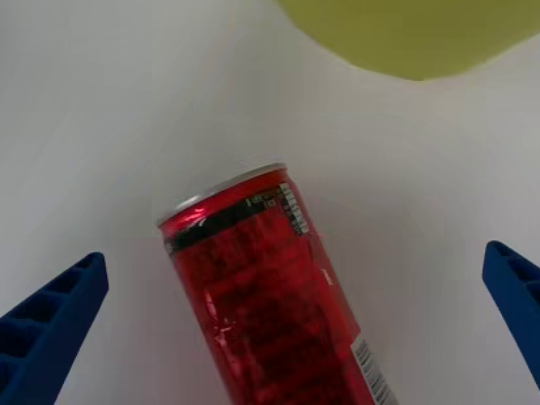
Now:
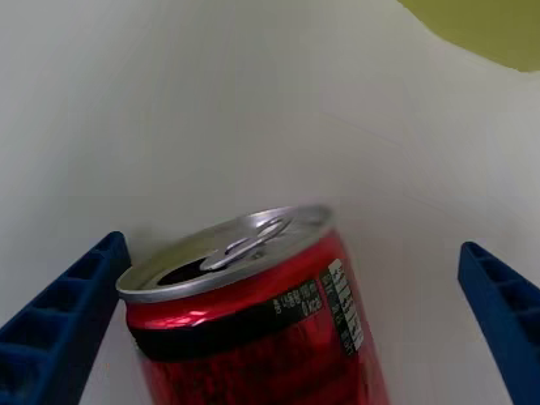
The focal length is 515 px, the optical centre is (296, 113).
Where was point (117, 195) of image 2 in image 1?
[150, 189]
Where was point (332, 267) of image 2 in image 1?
[282, 186]
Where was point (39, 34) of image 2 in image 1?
[94, 95]
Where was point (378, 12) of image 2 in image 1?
[308, 55]
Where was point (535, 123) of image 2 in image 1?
[432, 114]
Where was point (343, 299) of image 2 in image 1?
[291, 204]
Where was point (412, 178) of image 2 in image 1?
[349, 159]
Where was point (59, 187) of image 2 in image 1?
[113, 188]
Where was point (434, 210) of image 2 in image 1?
[369, 180]
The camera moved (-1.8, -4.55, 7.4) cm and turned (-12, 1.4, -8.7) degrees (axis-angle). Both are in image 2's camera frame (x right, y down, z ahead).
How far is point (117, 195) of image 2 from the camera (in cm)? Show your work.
In image 1: (150, 189)
Lens distortion: small
Corrected for the turn = (150, 189) rotated by (12, -1.4, 8.7) degrees = (135, 57)
Shift in y = 57 − 195 = -138 px
Pixels from centre = 57 − 113 = -56 px
Depth = (focal length × move down − pixels from centre × move ahead) / shift = (515 × (-4.55) − (-56) × 7.4) / (-138) = (-2343.25 − (-414.4)) / (-138) = -1928.85 / (-138) = 14.0 cm
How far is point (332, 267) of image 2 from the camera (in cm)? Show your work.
In image 1: (282, 186)
Lens distortion: small
Corrected for the turn = (282, 186) rotated by (12, -1.4, 8.7) degrees = (267, 74)
Shift in y = 74 − 267 = -193 px
Pixels from centre = 74 − 113 = -39 px
Depth = (focal length × move down − pixels from centre × move ahead) / shift = (515 × (-4.55) − (-39) × 7.4) / (-193) = (-2343.25 − (-288.6)) / (-193) = -2054.65 / (-193) = 10.6 cm
